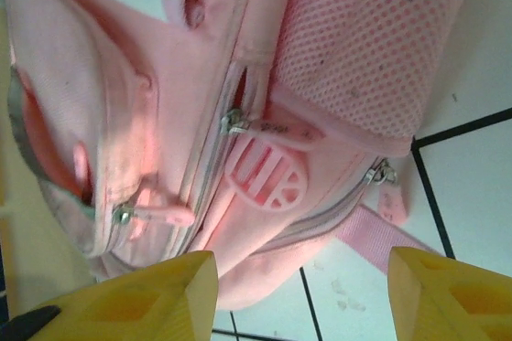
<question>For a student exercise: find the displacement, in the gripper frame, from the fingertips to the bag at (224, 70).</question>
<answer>Left by 0.031m, up by 0.029m, forward by 0.080m.</answer>
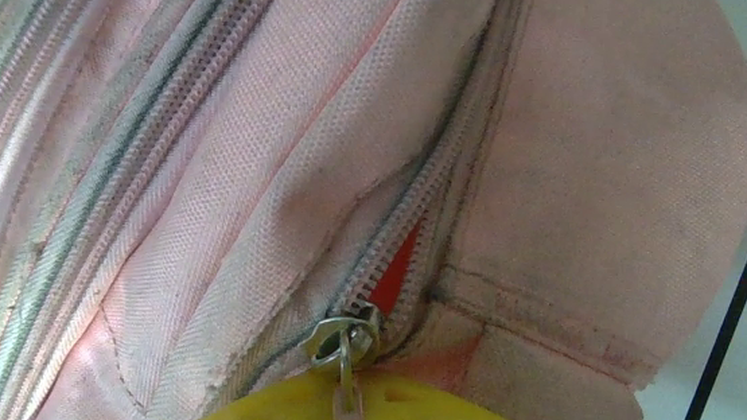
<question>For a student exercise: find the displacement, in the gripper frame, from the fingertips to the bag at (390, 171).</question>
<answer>Right by 0.008m, up by 0.033m, forward by 0.024m.</answer>
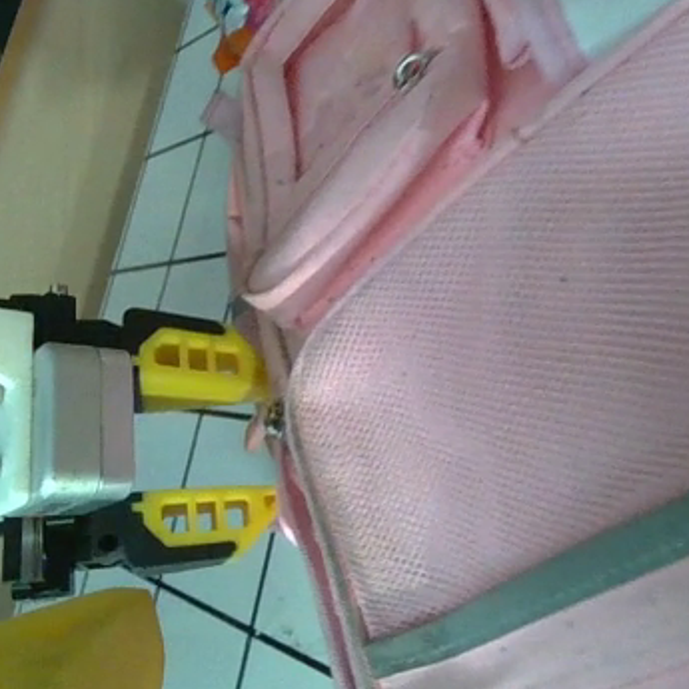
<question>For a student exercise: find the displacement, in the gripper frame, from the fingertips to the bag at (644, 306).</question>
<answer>Right by 0.042m, up by 0.008m, forward by 0.074m.</answer>
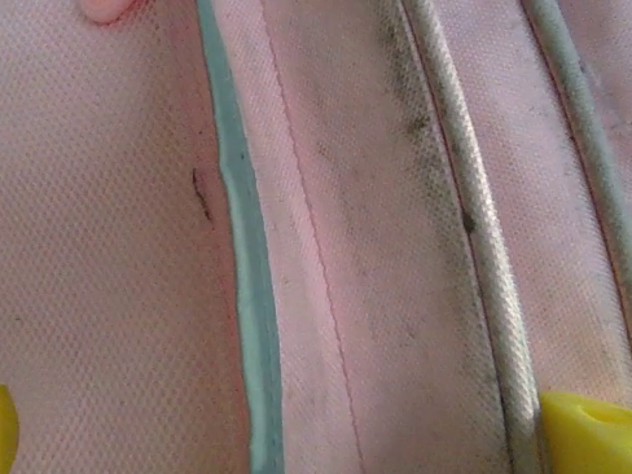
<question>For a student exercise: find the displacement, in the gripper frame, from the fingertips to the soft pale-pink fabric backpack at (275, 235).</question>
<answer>Right by 0.002m, up by 0.024m, forward by 0.026m.</answer>
